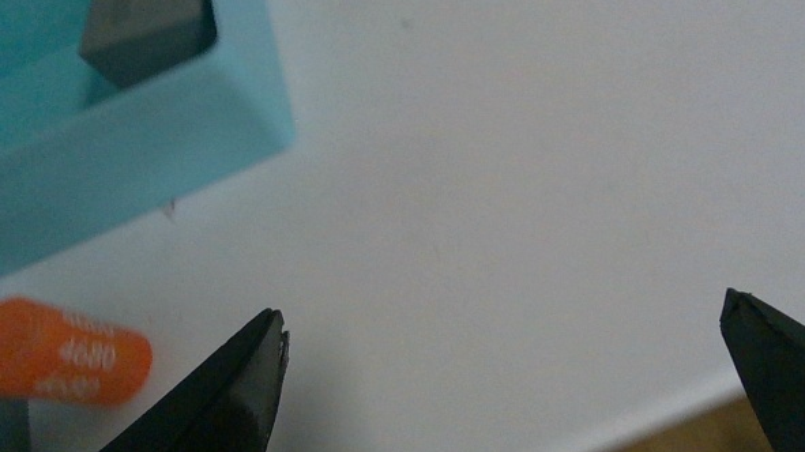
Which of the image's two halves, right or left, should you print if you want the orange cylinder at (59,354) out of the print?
right
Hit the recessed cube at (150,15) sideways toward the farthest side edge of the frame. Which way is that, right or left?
right
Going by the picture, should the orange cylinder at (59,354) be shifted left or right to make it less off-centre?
right
